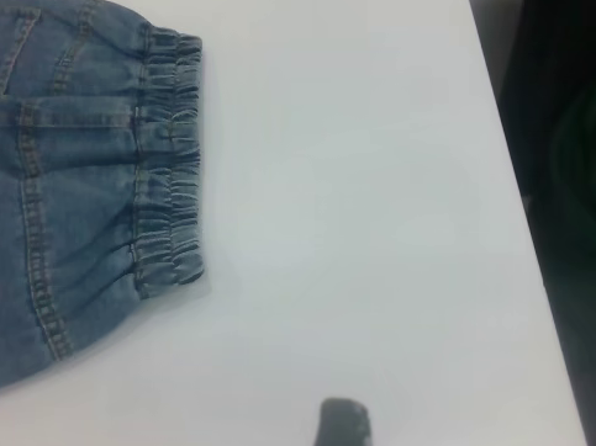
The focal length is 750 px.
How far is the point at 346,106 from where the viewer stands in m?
0.53

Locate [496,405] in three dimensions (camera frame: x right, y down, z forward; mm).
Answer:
(107, 99, 404)

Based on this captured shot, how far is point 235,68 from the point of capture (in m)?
0.54

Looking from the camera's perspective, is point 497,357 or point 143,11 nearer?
point 497,357

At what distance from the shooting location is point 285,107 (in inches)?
20.59

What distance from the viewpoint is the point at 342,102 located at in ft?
1.73

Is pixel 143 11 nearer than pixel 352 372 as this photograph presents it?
No

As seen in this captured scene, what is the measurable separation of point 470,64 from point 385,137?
0.10m

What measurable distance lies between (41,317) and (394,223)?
0.709 ft

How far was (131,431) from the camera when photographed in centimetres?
39.0

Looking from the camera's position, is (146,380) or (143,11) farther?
(143,11)

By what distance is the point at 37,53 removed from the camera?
549mm

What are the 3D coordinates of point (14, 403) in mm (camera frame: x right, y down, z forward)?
(-151, 96, 397)

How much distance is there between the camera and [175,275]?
436 millimetres

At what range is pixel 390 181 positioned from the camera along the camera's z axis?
1.602ft

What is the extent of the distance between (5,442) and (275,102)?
0.911 feet

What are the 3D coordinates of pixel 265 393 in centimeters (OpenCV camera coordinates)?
(-1.7, 9.3, 40.3)

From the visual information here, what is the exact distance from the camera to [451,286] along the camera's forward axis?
1.461 feet

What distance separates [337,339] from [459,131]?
180 millimetres

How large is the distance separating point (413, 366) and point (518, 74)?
1.463 ft

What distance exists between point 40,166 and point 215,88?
13.3cm
